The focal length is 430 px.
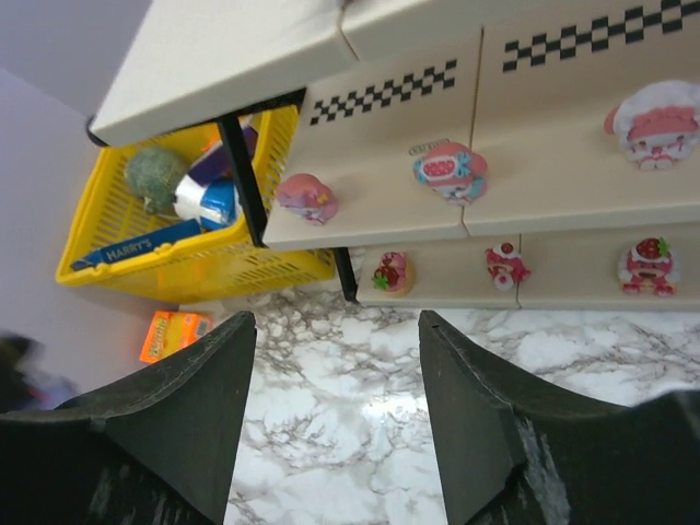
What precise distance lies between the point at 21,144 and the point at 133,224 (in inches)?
8.56

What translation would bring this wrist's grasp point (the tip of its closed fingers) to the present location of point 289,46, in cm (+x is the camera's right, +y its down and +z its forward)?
(-2.6, -13.0, 6.7)

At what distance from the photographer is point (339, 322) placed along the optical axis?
67.5 cm

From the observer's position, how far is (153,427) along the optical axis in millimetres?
72

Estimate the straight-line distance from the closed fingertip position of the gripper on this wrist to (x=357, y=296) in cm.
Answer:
49.1

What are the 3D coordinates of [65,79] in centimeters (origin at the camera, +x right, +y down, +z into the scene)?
(-49.9, -32.2, 73.6)

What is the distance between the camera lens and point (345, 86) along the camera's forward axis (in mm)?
518

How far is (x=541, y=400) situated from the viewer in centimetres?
7.2

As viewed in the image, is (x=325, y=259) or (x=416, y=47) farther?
(x=325, y=259)

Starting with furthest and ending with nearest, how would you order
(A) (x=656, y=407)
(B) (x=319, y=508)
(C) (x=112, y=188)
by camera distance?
(C) (x=112, y=188)
(B) (x=319, y=508)
(A) (x=656, y=407)

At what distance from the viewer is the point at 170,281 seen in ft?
2.394

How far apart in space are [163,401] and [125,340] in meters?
0.878

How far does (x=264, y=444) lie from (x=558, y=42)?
642mm

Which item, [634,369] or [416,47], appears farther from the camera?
[634,369]

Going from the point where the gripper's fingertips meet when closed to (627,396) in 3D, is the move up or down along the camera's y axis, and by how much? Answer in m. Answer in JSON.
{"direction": "down", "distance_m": 0.118}

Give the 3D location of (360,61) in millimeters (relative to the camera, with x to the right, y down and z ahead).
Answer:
(4, -100, 211)

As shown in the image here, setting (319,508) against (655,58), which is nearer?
(655,58)

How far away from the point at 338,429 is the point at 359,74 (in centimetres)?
47.0

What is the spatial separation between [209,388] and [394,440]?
19.94 inches

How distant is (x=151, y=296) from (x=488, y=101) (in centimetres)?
70.6

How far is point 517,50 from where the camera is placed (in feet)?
1.310

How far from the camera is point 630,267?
42.8 cm

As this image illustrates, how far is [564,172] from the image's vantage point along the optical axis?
32.8 cm

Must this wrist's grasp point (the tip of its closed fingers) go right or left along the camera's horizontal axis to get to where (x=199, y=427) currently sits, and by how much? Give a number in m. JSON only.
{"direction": "left", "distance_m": 0.028}

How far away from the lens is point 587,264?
0.488 m

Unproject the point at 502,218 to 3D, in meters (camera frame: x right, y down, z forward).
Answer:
(0.119, -0.037, 0.340)

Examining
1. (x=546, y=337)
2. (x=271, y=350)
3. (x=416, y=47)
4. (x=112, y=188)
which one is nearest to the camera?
(x=416, y=47)
